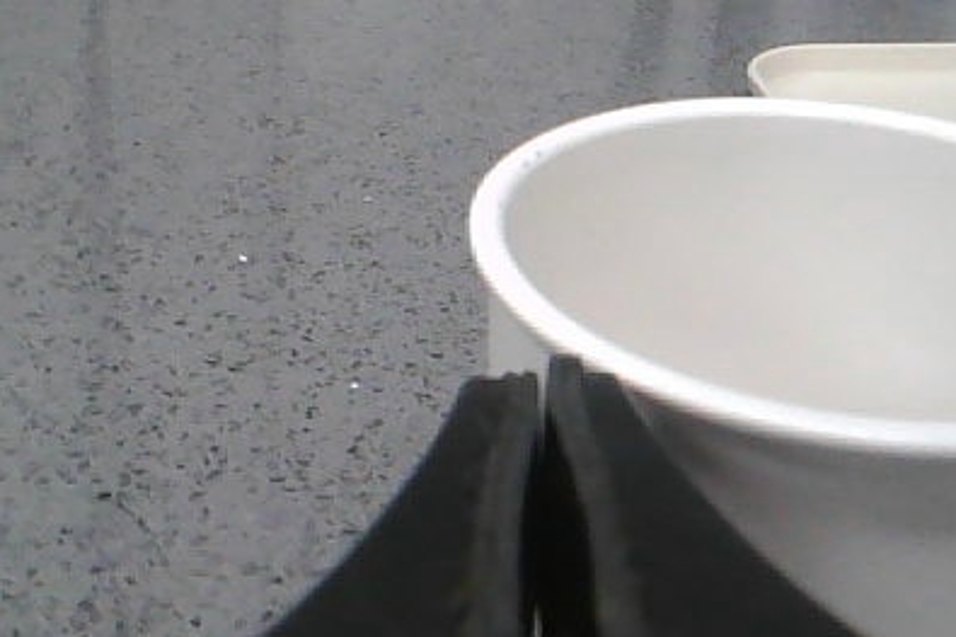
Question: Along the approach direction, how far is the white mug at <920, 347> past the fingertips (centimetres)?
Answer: Estimated 7.4 cm.

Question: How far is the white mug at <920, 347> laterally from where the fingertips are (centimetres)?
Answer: Probably 6.3 cm right.

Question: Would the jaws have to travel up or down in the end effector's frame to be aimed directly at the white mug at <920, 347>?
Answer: It's down in the gripper's frame.

